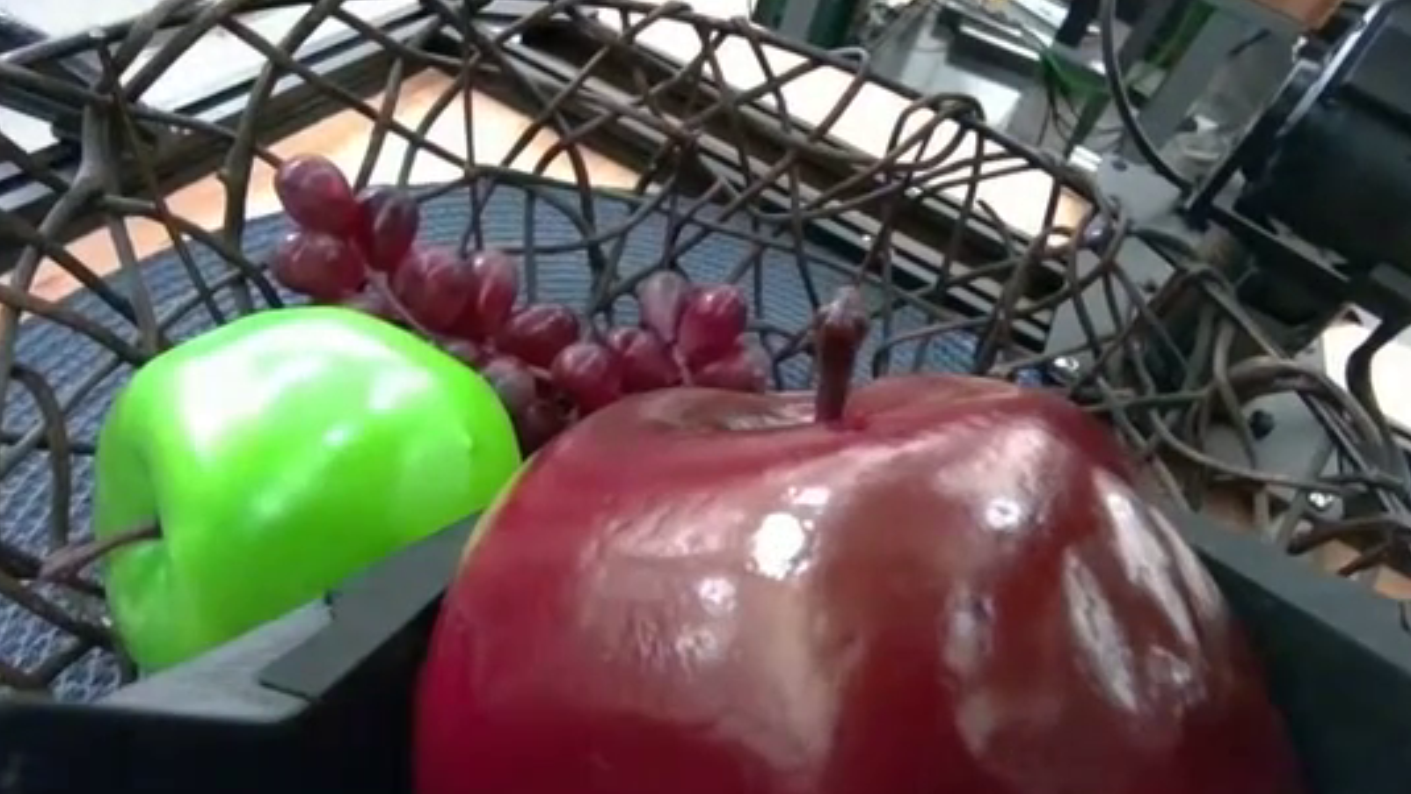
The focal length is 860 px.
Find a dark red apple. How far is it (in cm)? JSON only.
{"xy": [837, 626], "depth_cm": 6.0}
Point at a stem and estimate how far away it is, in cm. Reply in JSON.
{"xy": [75, 557], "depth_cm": 15.6}
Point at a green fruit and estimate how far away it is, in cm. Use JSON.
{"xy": [304, 441], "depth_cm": 15.2}
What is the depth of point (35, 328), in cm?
24.0
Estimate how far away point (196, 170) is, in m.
0.290
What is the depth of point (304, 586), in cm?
14.8
